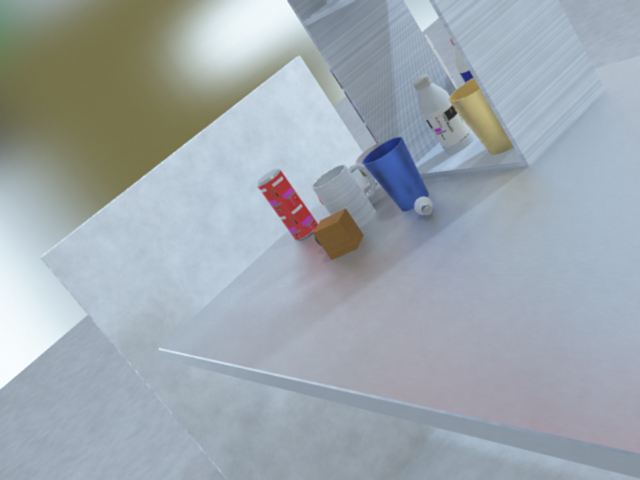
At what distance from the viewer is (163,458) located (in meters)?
2.884

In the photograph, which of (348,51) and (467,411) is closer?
(467,411)

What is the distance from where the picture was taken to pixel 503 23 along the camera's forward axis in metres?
1.111

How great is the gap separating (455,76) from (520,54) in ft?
13.475

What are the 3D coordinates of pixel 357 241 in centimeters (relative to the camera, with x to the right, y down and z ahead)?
(6.0, 0.2, 127.1)

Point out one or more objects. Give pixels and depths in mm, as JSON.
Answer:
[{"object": "cup", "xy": [396, 173], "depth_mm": 1239}, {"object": "bottle", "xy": [442, 116], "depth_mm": 1319}]

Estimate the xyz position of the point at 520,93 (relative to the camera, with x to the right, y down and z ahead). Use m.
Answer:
(0.286, -0.209, 1.126)

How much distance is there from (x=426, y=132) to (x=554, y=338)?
2.435ft

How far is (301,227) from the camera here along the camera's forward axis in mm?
1454

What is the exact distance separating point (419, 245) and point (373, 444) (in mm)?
973

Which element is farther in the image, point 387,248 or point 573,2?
point 573,2

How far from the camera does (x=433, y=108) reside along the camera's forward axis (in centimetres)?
131.5

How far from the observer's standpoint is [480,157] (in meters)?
1.257

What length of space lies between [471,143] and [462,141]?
0.017 meters

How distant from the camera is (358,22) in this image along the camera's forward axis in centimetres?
136.6

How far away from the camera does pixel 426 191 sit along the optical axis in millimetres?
1273

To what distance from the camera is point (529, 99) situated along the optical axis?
1.134 metres
